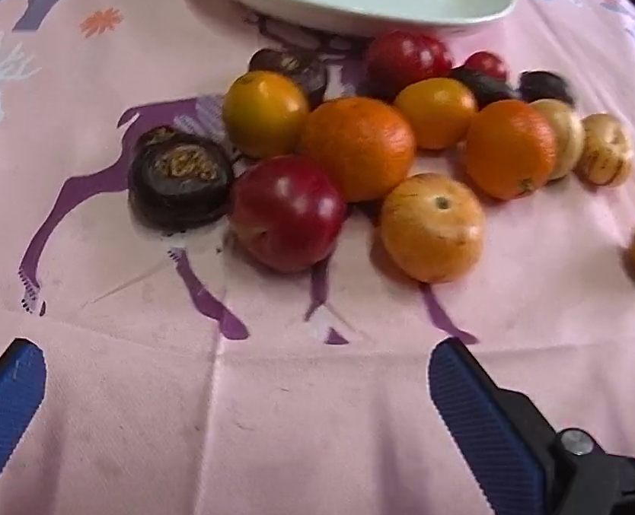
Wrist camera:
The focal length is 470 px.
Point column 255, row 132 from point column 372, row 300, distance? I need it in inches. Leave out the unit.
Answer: 3.2
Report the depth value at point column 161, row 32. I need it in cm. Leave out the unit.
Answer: 25.7
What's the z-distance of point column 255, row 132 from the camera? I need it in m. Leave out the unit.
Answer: 0.184
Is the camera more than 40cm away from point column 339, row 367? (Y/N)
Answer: N
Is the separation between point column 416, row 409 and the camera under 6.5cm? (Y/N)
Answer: N
